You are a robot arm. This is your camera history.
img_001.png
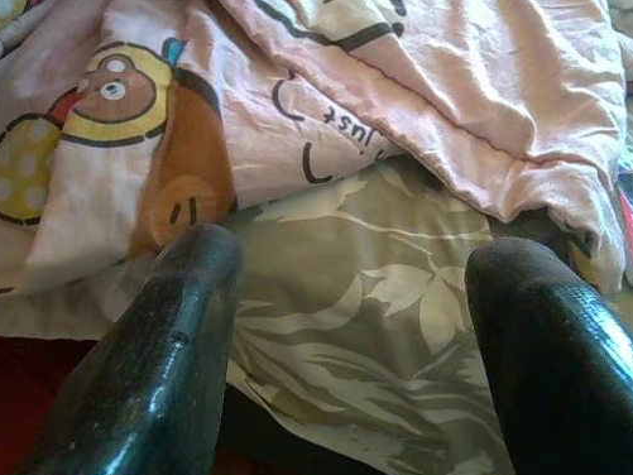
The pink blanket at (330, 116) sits 34.1 cm from the camera.
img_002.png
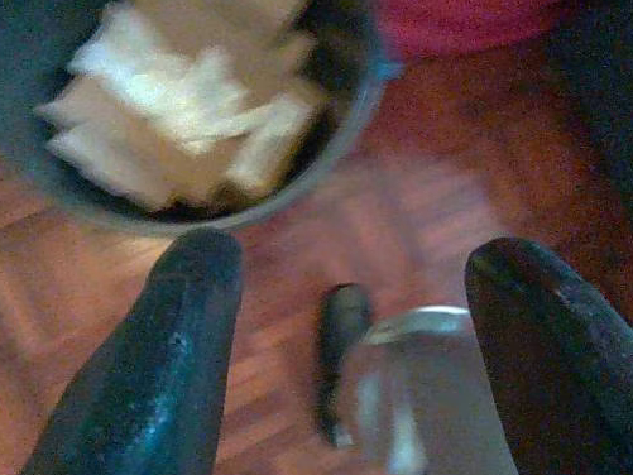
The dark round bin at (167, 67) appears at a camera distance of 48.6 cm.
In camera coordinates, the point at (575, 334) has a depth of 6.8 cm.
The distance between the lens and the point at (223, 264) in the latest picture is 8.5 cm.
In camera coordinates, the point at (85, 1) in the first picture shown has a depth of 34.9 cm.
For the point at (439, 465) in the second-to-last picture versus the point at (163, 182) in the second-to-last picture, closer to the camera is the point at (163, 182) in the second-to-last picture.
